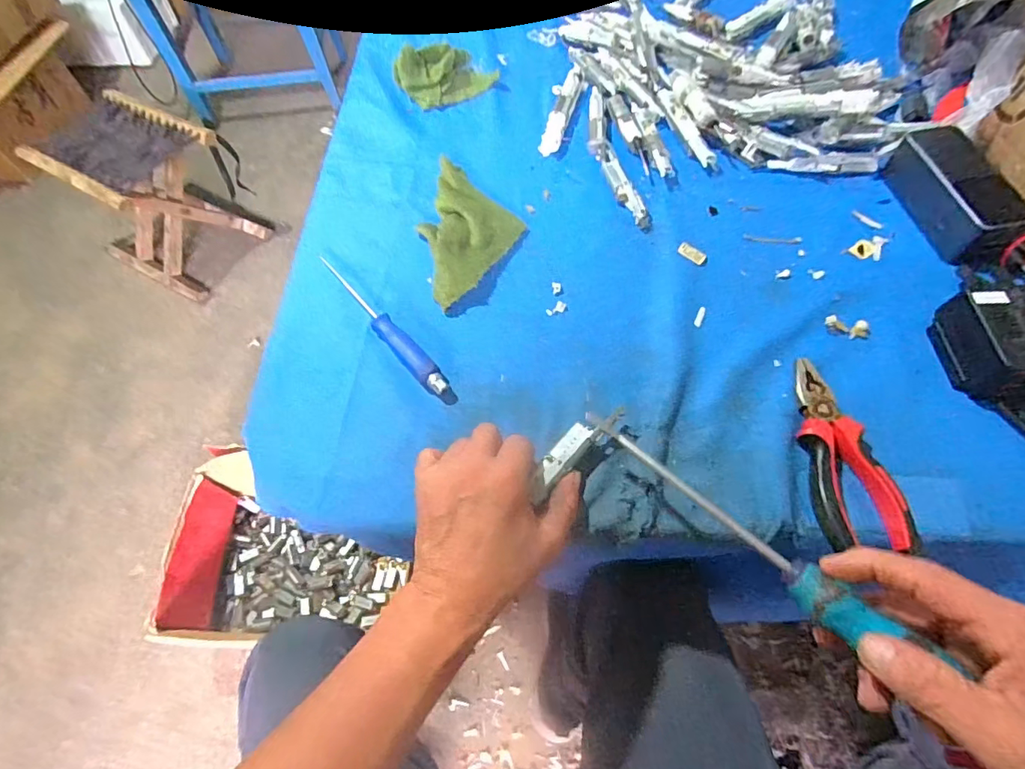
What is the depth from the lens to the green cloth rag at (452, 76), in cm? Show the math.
Edges: (395, 81), (498, 72)
Actual size across the view ≈ 12.0 cm
Apparent size = sqrt((498 - 395)^2 + (81 - 72)^2) = 103 px
Focal length ≈ 510 px
Depth = focal length * actual size / apparent size = 510 * 12.0 / 103 = 59.4 cm
